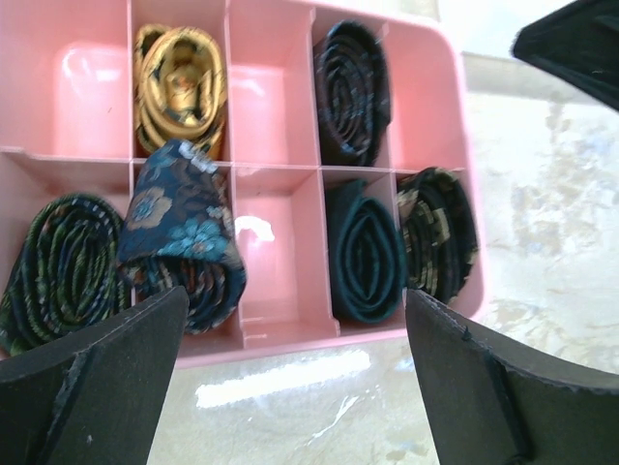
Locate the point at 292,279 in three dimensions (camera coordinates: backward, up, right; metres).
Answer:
(-0.314, -0.036, -0.019)

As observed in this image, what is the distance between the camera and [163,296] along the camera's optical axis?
0.130 meters

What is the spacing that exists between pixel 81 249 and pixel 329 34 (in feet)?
0.690

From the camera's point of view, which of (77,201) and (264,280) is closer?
(77,201)

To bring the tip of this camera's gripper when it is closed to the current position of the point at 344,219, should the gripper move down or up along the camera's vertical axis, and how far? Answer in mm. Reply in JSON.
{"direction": "up", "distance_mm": 35}

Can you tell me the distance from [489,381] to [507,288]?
359 millimetres

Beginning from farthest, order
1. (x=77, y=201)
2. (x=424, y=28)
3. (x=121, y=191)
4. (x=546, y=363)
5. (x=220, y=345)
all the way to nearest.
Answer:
(x=424, y=28) > (x=121, y=191) > (x=220, y=345) > (x=77, y=201) > (x=546, y=363)

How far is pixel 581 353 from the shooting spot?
16.66 inches

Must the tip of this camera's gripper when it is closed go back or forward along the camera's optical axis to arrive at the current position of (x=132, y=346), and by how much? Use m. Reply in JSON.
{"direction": "back", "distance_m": 0.045}

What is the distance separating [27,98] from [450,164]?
0.986ft

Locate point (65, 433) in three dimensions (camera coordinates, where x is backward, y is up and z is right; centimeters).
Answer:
(-7.6, -4.0, -5.1)

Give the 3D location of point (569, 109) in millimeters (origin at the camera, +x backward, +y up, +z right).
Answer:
(-473, 159, 322)

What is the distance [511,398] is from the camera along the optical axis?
0.234 ft

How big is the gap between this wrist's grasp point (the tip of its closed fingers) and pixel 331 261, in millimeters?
112

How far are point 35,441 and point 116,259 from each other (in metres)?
0.133

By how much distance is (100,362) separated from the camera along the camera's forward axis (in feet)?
0.287

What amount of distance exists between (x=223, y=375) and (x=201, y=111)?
19.0cm

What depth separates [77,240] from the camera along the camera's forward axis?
20.3 centimetres

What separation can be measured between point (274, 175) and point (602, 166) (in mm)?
455

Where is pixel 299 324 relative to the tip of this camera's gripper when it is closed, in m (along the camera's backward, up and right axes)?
(-0.151, -0.046, -0.005)

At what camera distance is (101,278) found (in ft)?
0.658

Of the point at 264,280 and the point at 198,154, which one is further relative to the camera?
the point at 264,280

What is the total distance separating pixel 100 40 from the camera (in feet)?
0.904

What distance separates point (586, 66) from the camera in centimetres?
15.5

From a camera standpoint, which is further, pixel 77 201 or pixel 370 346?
pixel 370 346

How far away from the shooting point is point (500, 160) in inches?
16.49

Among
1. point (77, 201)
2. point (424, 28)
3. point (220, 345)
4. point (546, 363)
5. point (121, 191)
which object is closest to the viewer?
point (546, 363)
